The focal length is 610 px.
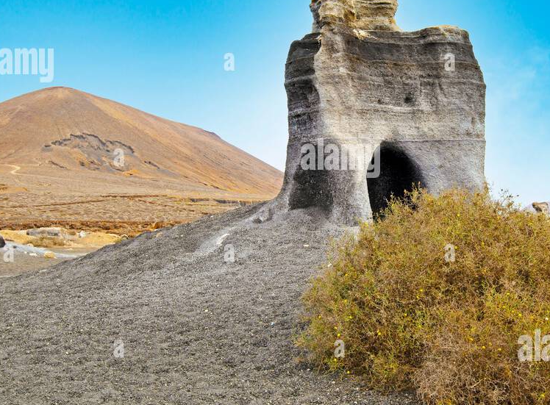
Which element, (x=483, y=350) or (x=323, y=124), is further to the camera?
(x=323, y=124)

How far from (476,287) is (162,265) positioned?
27.8ft

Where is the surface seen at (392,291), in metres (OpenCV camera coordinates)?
(1.25, 0.94, 6.41)

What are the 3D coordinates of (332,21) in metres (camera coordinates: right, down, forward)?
(1.32, -4.10, 13.75)

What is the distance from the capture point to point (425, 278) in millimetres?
6280

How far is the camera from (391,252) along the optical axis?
6.94 m

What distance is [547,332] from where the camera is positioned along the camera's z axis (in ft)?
17.6

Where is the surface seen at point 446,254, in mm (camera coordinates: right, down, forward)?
(1859, 565, 6489)

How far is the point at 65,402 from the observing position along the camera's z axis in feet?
22.0

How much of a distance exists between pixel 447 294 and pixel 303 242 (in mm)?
6492

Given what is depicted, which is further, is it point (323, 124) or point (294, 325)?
point (323, 124)

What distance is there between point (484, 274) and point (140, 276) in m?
8.48

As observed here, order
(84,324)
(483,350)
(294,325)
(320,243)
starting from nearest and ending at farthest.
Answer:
(483,350) < (294,325) < (84,324) < (320,243)

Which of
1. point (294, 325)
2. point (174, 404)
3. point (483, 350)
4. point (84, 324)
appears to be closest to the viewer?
point (483, 350)

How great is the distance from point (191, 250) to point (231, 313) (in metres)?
5.05

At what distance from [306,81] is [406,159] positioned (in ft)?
10.5

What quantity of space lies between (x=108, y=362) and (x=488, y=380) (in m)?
4.79

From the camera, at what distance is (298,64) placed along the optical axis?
1375 cm

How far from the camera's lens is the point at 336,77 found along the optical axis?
13634mm

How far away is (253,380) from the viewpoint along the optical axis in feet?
22.3

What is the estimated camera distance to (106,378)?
24.3 ft

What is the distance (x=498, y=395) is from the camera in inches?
207

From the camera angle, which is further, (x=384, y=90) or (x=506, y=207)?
(x=384, y=90)
